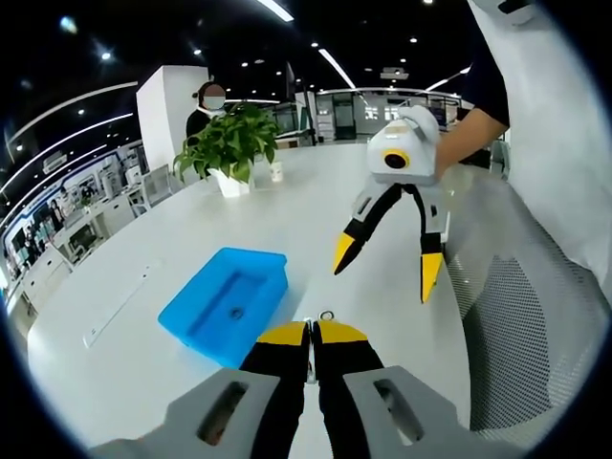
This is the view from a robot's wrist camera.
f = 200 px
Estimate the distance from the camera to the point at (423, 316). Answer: 21.1 cm
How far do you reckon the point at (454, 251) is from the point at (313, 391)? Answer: 32.0 cm
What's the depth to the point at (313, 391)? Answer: 15.6 cm
